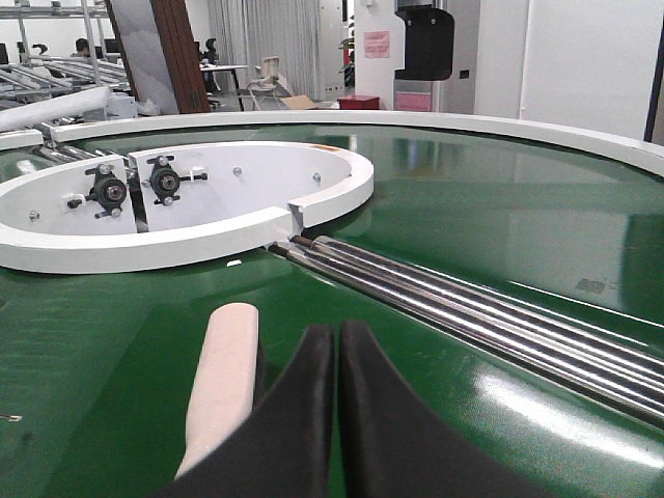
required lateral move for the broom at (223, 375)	left
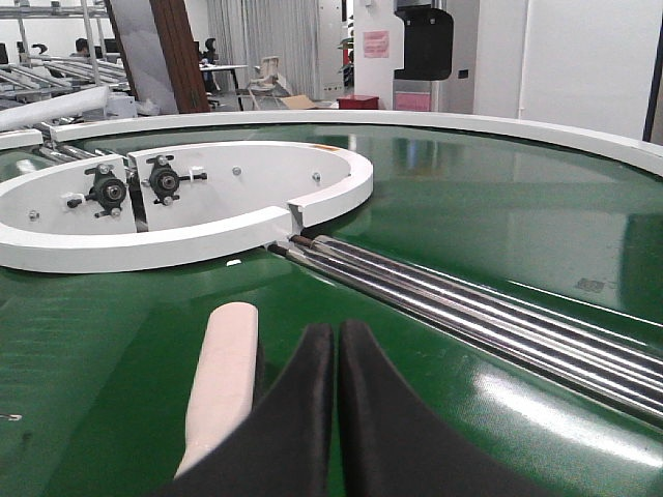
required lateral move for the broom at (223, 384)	left
